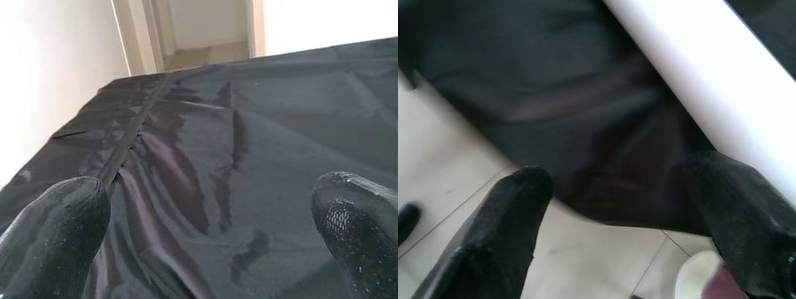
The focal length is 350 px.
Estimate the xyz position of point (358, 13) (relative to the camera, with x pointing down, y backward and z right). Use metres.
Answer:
(-0.269, -0.710, 0.318)

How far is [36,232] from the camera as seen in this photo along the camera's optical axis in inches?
2.60

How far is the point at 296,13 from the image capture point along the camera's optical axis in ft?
2.35

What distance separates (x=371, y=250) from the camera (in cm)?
7.3

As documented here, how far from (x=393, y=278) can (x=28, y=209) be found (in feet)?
0.26

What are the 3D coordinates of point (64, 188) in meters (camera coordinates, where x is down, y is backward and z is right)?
(0.010, -0.084, -0.033)

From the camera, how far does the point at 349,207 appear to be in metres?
0.08

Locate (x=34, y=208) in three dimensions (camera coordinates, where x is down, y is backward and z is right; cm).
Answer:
(1.3, -7.5, -3.7)

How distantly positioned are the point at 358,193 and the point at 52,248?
69 millimetres

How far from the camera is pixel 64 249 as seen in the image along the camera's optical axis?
0.07m

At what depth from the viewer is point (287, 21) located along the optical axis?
0.72 m

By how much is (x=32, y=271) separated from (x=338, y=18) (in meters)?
0.78

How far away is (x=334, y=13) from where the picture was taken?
713mm

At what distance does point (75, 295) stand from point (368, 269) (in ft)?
0.21

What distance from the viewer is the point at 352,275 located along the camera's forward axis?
8.4 cm

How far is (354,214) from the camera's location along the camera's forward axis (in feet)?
0.26
